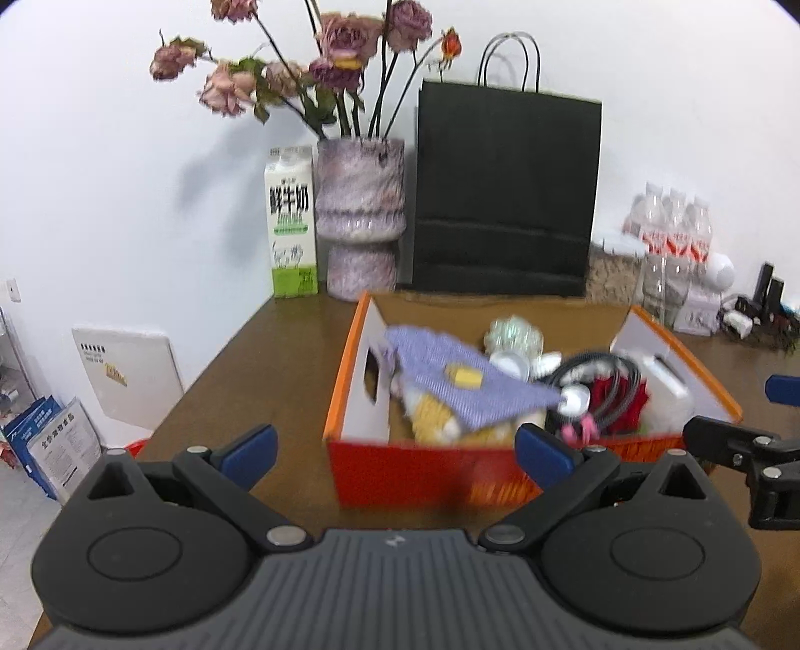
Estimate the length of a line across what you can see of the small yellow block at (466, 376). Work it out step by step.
Actual size ≈ 2.7 cm
Edge pixels: (446, 374), (481, 379)
Apparent size = √((481 - 446)² + (379 - 374)²) = 35 px
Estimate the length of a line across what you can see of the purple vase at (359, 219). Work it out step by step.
Actual size ≈ 12.8 cm
Edge pixels: (316, 220), (404, 218)
Apparent size = √((404 - 316)² + (220 - 218)²) = 88 px
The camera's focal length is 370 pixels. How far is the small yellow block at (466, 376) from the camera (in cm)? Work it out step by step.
Distance from the camera = focal length × actual size / apparent size = 370 × 2.7 / 35 = 28.5 cm
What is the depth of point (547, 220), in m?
0.479
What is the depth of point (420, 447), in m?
0.204
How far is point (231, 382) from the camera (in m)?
0.375
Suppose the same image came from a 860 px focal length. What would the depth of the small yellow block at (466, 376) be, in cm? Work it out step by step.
Distance from the camera = focal length × actual size / apparent size = 860 × 2.7 / 35 = 66.3 cm
